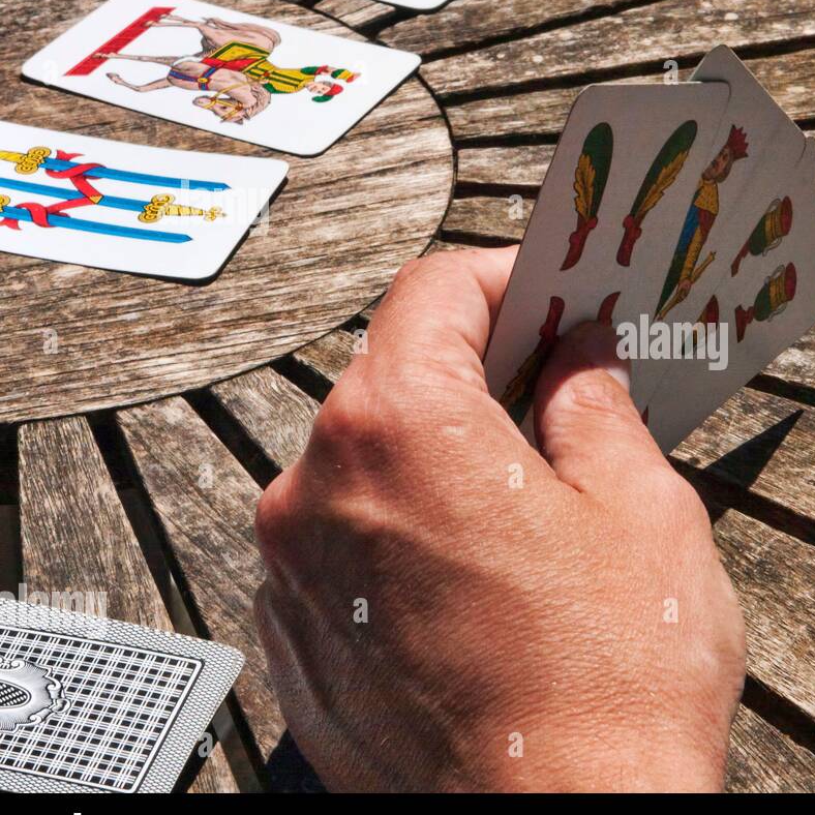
The object referred to as the neapolitan playing card at 222,69 is roughly 8.0 cm long.
Relative to the camera, the neapolitan playing card at 222,69 sits at a depth of 50.6 cm.
